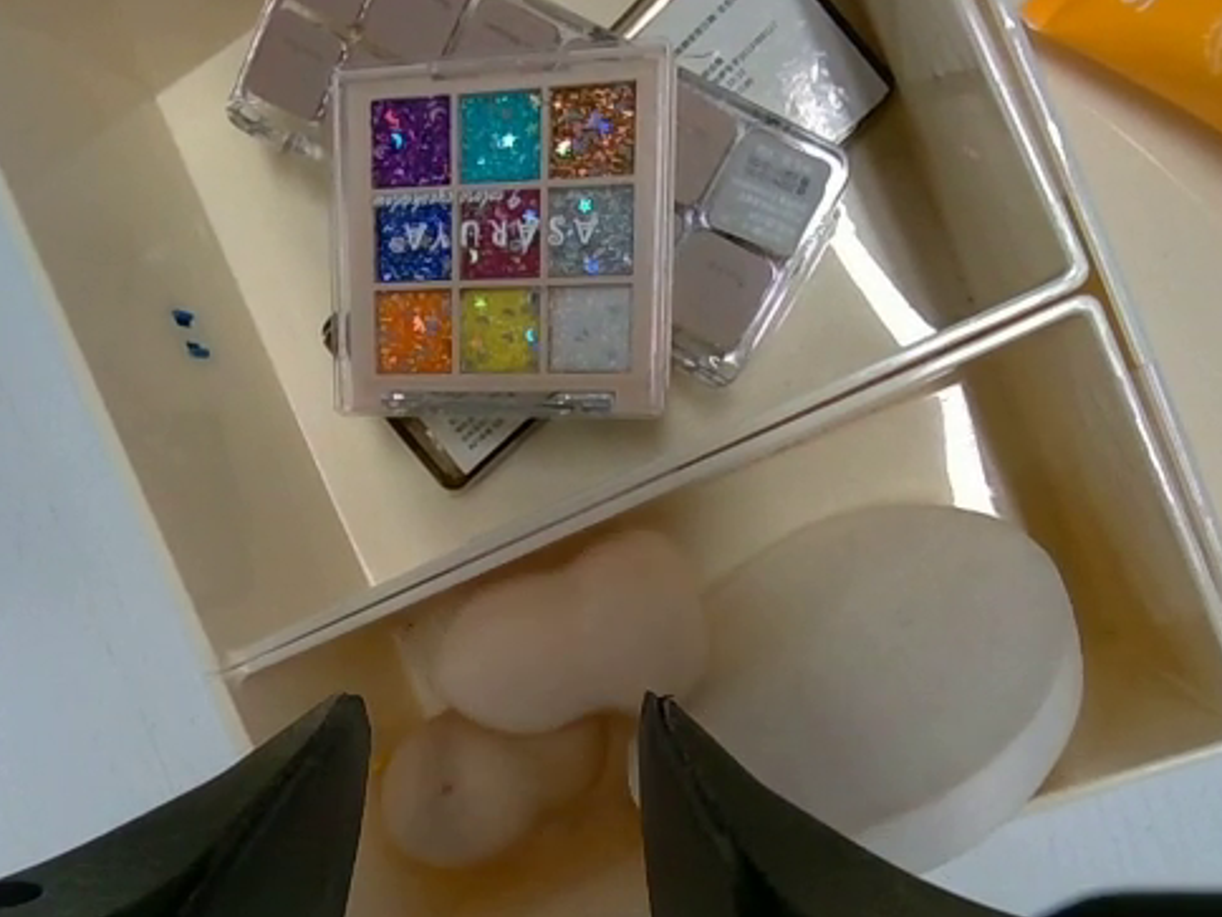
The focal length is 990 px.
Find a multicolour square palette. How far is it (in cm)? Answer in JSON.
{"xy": [501, 183], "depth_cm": 20.1}
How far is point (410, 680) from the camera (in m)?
0.257
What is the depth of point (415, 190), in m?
0.206
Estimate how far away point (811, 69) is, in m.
0.200
